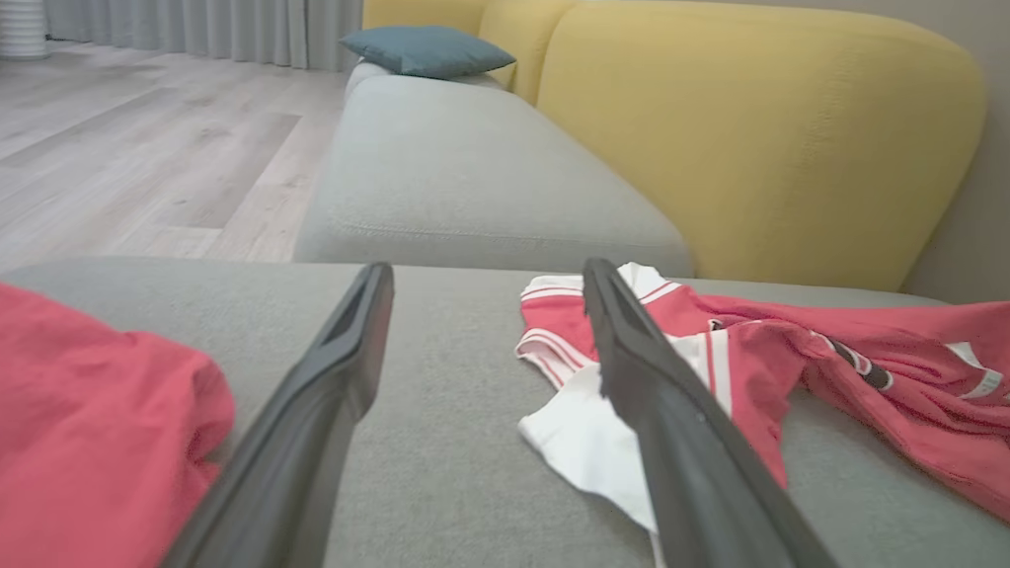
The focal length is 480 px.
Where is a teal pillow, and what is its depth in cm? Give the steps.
Pixel: (438, 52)
Edge pixels: (341, 43), (514, 59)
Size in pixels = sqrt((514 - 341)^2 + (59 - 43)^2) = 174 px
True size ≈ 64.5 cm
Depth = focal length * true size / size in pixels = 480 * 64.5 / 174 = 177.9 cm
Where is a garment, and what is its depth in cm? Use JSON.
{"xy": [43, 421], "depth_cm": 20.1}
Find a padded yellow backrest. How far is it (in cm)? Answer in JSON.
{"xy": [785, 120], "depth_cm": 62.6}
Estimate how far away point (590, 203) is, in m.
0.72
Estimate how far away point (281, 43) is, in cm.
334.8
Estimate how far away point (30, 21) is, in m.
2.41
